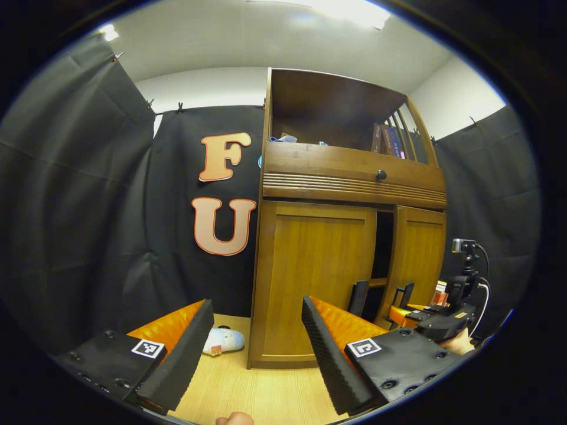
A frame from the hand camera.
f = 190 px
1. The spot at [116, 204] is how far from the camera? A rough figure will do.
23 inches
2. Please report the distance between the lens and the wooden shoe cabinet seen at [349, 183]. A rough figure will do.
17 inches
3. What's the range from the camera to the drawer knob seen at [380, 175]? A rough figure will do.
16 inches
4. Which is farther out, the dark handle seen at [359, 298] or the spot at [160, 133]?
the spot at [160, 133]
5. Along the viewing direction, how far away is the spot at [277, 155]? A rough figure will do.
17 inches
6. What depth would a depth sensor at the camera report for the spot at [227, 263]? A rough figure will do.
35 inches
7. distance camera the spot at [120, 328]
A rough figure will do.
18 inches
